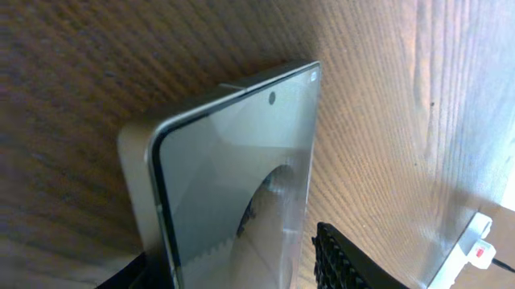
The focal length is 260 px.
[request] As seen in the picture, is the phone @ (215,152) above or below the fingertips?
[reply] above
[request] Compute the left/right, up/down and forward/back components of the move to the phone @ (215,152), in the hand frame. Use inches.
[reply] left 0.4, up 1.5, back 0.3
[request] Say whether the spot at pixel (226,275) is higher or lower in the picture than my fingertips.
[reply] lower
